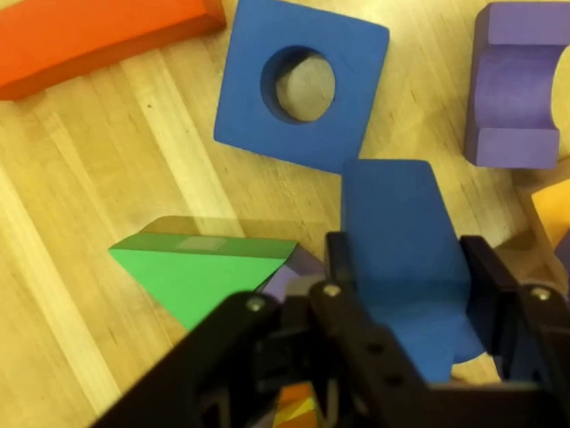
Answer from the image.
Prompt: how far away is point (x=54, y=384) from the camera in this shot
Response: 36.3 cm

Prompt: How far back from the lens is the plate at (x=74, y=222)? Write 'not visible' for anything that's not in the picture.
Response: not visible

